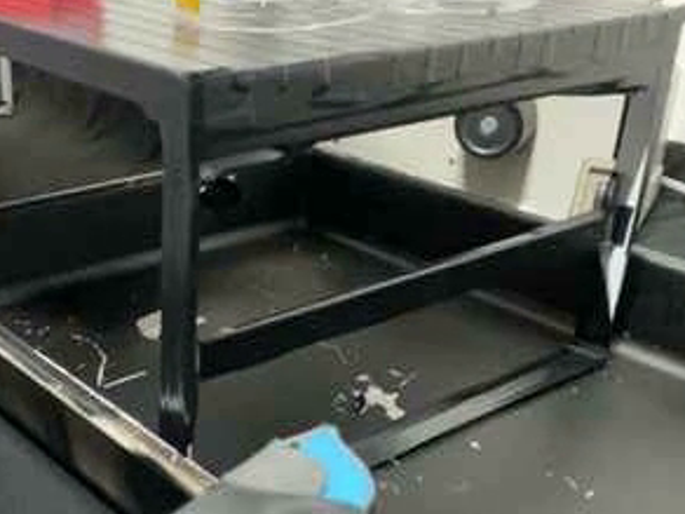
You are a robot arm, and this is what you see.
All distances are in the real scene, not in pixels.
### How much distance lies between the spot at pixel 475,383 and the spot at pixel 385,341, point to point?
5.1 cm

### How far is the black rack at 432,57 from where the picture was taken?
33.4 cm

